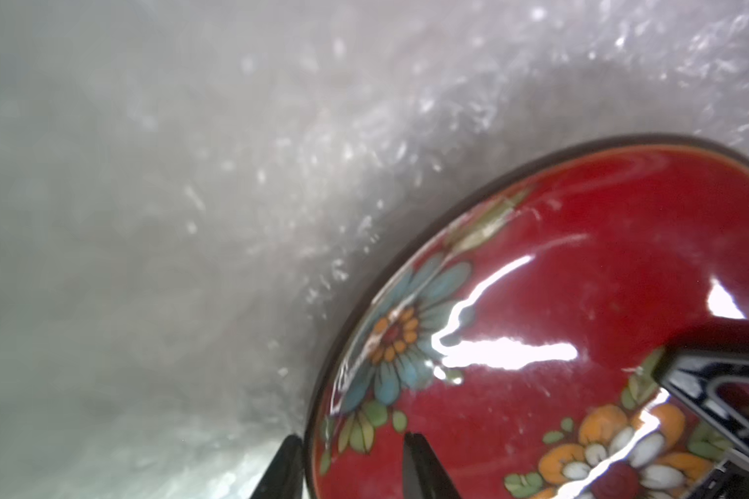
> Does reaching the red plate at (606, 306) mean moving the hand left or right?
Options: right | left
right
> Hand frame: the red plate at (606, 306)'s up/down offset from the tool axis?
Options: 23 mm up | 23 mm down
23 mm up
> if the hand moves 10 mm straight ahead, does it still fall short of the red plate at (606, 306)
Options: Yes | No
Yes
